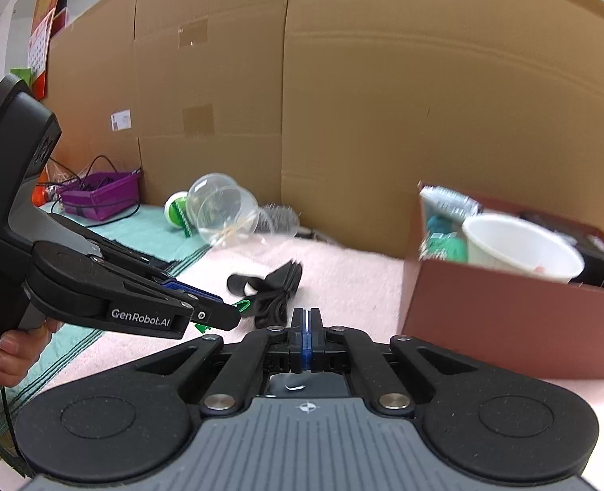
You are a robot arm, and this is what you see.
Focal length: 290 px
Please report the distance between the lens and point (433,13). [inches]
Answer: 10.5 inches.
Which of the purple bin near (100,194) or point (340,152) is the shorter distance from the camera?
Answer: Point (340,152).
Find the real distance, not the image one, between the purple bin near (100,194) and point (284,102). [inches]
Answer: 15.5 inches.
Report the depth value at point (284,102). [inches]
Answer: 16.0 inches.
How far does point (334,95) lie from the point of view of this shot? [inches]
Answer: 14.6 inches.
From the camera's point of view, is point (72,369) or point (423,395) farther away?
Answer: Point (72,369).
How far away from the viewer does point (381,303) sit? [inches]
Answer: 12.2 inches.
